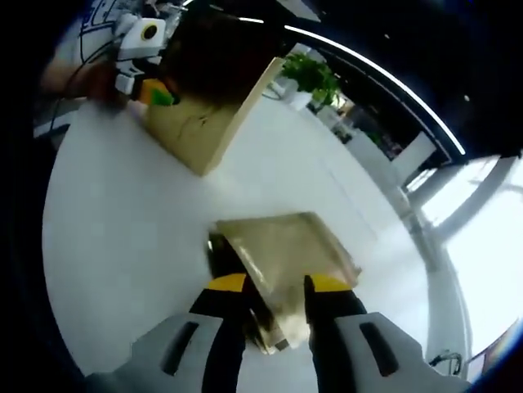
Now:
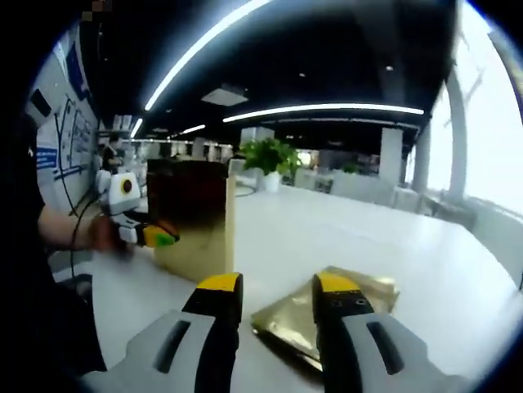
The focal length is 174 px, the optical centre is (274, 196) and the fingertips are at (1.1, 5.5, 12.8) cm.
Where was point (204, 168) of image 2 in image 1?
[254, 34]
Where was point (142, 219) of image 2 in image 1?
[149, 69]
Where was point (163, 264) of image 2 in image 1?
[149, 126]
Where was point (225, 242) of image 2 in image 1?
[225, 130]
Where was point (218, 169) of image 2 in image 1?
[272, 41]
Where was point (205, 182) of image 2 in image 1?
[245, 52]
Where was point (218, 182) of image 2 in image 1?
[261, 59]
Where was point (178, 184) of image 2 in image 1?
[211, 43]
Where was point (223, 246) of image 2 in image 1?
[222, 132]
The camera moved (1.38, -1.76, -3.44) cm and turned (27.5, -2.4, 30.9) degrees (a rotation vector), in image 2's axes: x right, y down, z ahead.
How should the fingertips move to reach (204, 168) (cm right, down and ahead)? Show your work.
Match in image 1: (254, 34)
Lens distortion: too large to triangulate
Depth ≈ 17.9 cm
Right of the camera ≈ -7.8 cm
Down from the camera ≈ -3.1 cm
Offset = (right, down, depth) − fingertips = (-7.8, -3.1, 17.9) − (1.1, 5.5, 12.8) = (-8.9, -8.6, 5.1) cm
Between the fingers? no
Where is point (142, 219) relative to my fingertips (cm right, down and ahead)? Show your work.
Match in image 1: (149, 69)
Lens distortion: too large to triangulate
Depth ≈ 21.1 cm
Right of the camera ≈ -20.6 cm
Down from the camera ≈ 3.4 cm
Offset = (right, down, depth) − fingertips = (-20.6, 3.4, 21.1) − (1.1, 5.5, 12.8) = (-21.7, -2.1, 8.3) cm
Between the fingers? no
